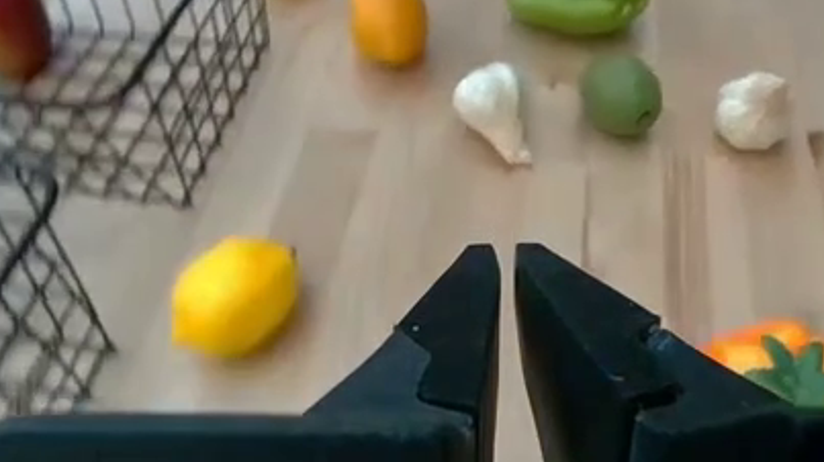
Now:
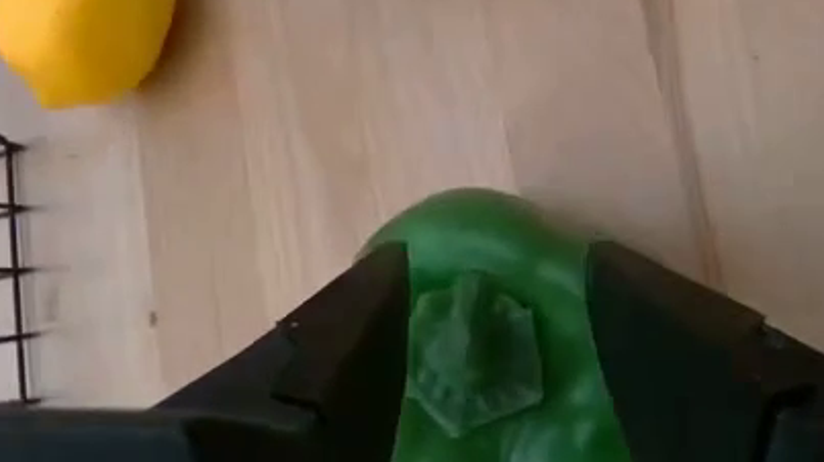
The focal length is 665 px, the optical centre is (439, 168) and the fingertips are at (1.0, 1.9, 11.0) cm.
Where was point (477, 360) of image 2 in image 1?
out of view
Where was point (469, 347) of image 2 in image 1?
out of view
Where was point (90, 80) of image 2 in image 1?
[220, 341]
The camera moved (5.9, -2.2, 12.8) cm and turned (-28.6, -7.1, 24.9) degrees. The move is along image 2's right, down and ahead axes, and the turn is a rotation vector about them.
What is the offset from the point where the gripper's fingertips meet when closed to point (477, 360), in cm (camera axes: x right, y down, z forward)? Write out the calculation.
In image 1: out of view, so can't triangulate
Estimated depth ≈ 11.8 cm
Right of the camera = (x − centre x) × depth ÷ focal length = (477 − 439) × 11.8 ÷ 665 = 0.7 cm
Down from the camera = (y − centre y) × depth ÷ focal length = (360 − 168) × 11.8 ÷ 665 = 3.4 cm
Offset = (right, down, depth) − fingertips = (0.7, 3.4, 11.8) − (1.0, 1.9, 11.0) = (-0.3, 1.5, 0.8) cm
Would the fingertips close on that exact spot? maybe
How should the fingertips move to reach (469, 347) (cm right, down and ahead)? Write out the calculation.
In image 1: out of view, so can't triangulate
Estimated depth ≈ 11.8 cm
Right of the camera = (x − centre x) × depth ÷ focal length = (469 − 439) × 11.8 ÷ 665 = 0.5 cm
Down from the camera = (y − centre y) × depth ÷ focal length = (347 − 168) × 11.8 ÷ 665 = 3.2 cm
Offset = (right, down, depth) − fingertips = (0.5, 3.2, 11.8) − (1.0, 1.9, 11.0) = (-0.5, 1.3, 0.8) cm
Would the fingertips close on that exact spot? maybe
